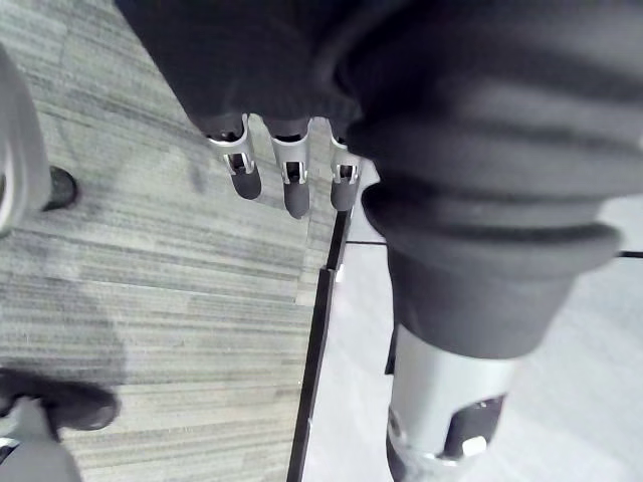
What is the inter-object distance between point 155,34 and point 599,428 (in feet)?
1.515

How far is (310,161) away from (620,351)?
0.586 meters

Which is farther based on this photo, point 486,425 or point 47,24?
point 47,24

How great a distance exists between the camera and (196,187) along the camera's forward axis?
543mm

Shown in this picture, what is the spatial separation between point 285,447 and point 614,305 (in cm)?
66.4

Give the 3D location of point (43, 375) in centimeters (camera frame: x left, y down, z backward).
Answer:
(42.7, 18.2, -44.8)

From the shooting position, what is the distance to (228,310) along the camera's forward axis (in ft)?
1.937

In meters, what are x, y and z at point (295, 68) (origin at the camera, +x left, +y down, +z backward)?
(0.007, -0.039, -0.064)

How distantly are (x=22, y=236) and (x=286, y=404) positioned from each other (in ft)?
1.828

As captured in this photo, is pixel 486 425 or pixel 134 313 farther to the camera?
pixel 134 313

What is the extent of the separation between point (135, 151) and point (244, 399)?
505 millimetres

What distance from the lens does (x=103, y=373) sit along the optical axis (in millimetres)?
488

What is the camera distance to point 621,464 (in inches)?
11.50

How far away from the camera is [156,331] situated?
0.522m

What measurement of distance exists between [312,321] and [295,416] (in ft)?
0.710

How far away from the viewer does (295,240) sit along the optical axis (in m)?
0.663

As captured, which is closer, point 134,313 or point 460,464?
point 460,464

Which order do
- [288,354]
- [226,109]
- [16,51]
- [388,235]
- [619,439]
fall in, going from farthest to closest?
[288,354] → [16,51] → [619,439] → [226,109] → [388,235]

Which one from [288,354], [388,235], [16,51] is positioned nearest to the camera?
[388,235]

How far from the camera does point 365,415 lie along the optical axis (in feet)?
1.926

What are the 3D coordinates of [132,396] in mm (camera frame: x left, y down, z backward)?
(334, 242, -512)

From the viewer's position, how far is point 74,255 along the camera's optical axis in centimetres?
45.8

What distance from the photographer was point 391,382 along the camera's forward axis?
547mm
